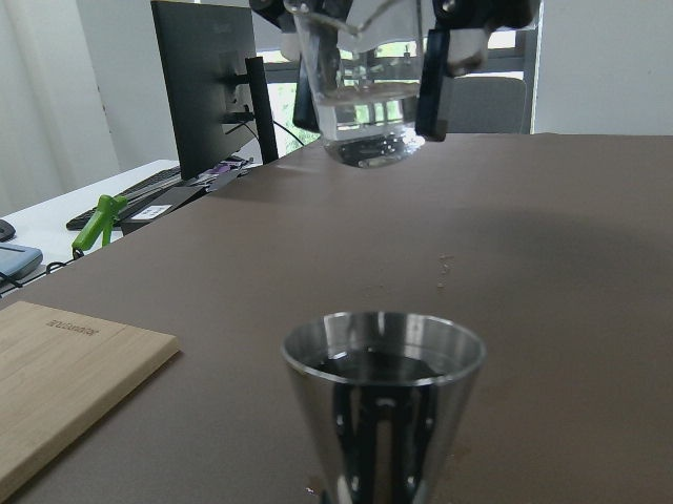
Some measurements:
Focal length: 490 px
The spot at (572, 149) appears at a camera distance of 105.0 cm.
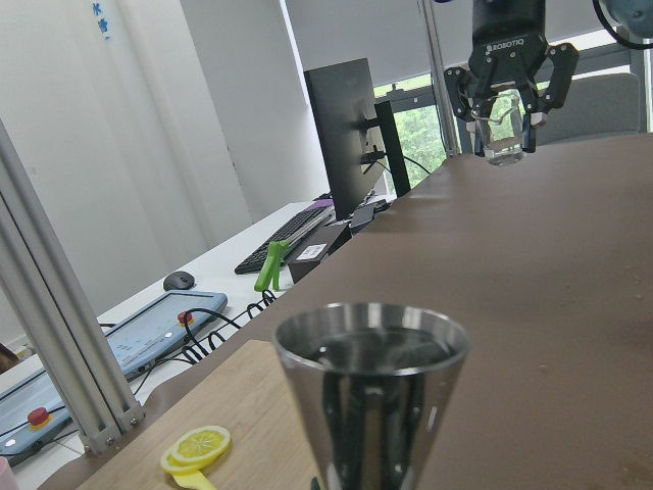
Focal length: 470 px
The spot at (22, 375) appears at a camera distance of 100.1 cm.
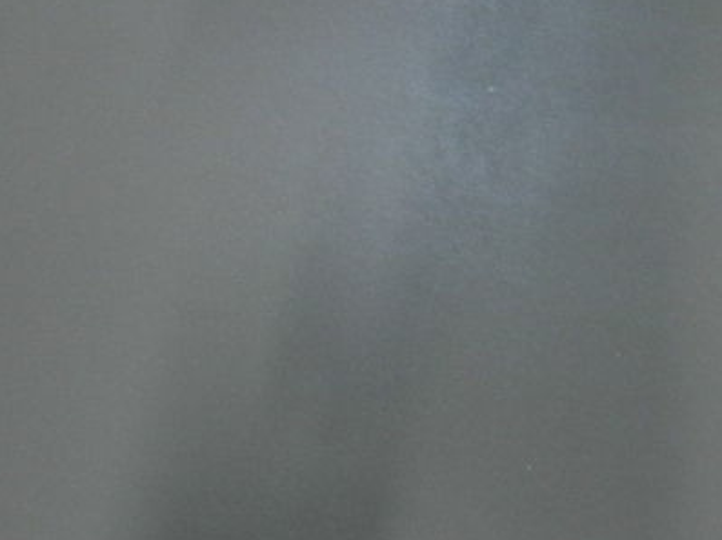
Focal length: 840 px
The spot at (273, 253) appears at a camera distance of 39.3 cm.
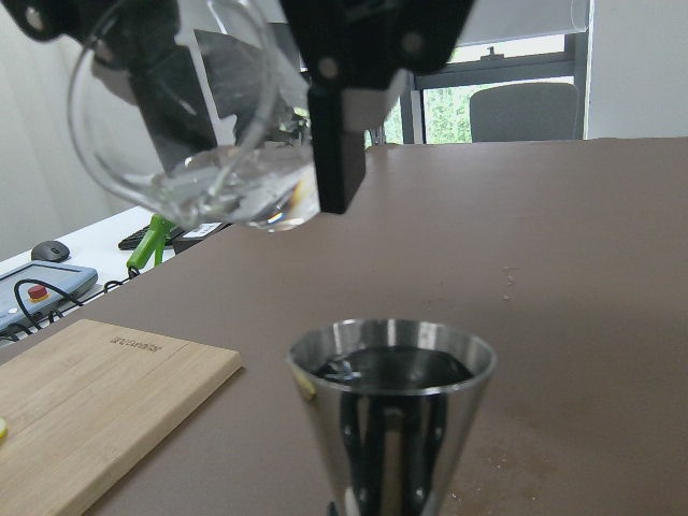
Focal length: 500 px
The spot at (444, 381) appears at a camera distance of 12.3 cm.
